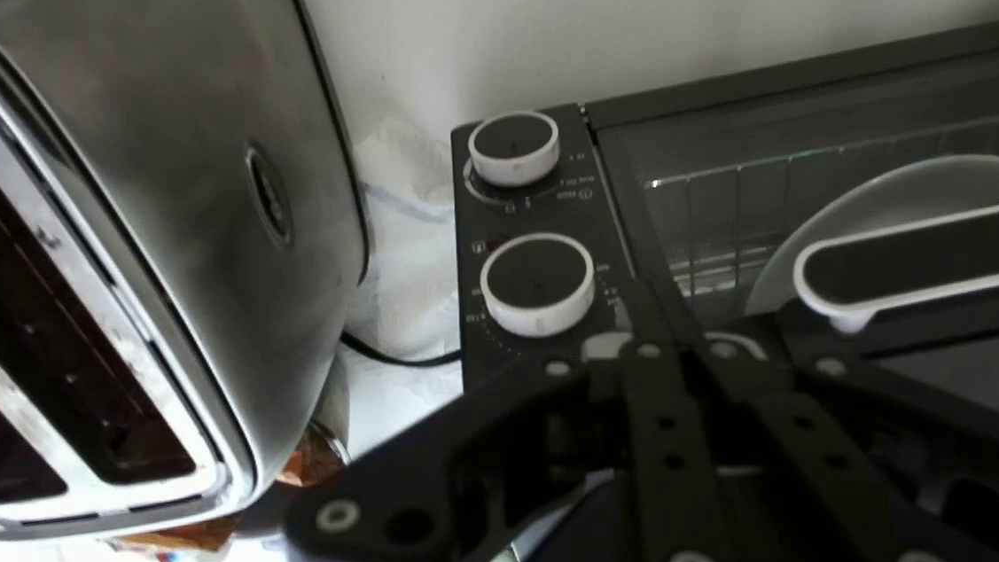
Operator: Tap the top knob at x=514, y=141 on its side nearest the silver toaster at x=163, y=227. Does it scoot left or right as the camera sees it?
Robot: Right
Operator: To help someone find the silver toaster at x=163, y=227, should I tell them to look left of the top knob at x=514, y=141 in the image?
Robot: Yes
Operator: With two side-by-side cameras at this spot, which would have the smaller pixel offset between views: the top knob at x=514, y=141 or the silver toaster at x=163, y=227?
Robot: The top knob
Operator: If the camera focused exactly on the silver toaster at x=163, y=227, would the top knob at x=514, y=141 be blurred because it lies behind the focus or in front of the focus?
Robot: Behind the focus
